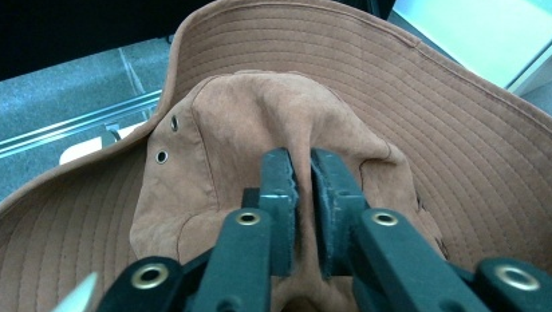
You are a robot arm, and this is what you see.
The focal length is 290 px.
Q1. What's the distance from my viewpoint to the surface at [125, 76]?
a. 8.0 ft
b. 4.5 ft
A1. b

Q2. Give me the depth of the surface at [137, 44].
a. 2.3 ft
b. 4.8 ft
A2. b

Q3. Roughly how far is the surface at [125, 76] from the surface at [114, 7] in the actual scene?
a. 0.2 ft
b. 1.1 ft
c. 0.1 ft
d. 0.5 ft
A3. b

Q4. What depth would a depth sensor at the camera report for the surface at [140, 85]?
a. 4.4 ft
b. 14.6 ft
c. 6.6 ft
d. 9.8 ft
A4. a

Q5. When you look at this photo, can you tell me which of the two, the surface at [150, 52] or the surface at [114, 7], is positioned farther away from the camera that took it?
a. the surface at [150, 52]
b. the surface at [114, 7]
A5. a

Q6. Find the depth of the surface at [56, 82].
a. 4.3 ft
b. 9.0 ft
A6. a

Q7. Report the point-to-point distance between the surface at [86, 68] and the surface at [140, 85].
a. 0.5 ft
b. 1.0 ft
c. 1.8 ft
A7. b

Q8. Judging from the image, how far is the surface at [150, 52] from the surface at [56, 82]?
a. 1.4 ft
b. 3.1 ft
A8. a

